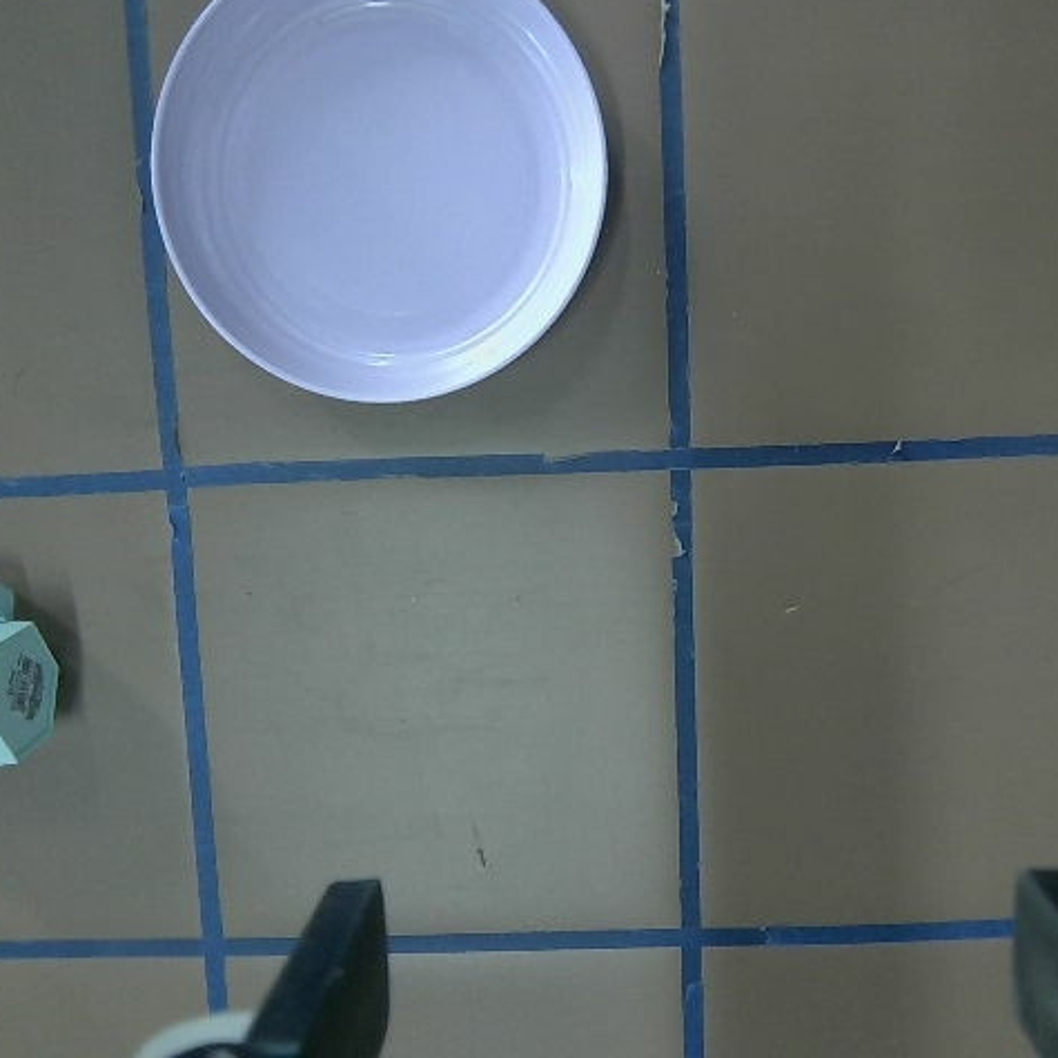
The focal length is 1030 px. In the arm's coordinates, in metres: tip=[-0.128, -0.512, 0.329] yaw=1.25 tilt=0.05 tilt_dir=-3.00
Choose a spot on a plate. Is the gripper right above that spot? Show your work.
Plate: at (379, 192)
Spot straight below the gripper: (660, 596)
Error right in the image ~ -0.126 m
Error up in the image ~ 0.189 m
Image right, in the arm's axes = (cos(yaw), sin(yaw)) = (cos(1.25), sin(1.25)) = (0.315, 0.949)
Image up, in the arm's axes = (-sin(yaw), cos(yaw)) = (-0.949, 0.315)
Move = error right * image right + error up * image up = -0.126 * (0.315, 0.949) + 0.189 * (-0.949, 0.315) = (-0.219, -0.060) m
Goal = tip + move = (-0.128, -0.512) + (-0.219, -0.060) = (-0.347, -0.572) m
Distance to move = sqrt((-0.219)**2 + (-0.060)**2) = 0.227 m
Lined up (within 0.02 m)? 0.227 >= 0.02, so no
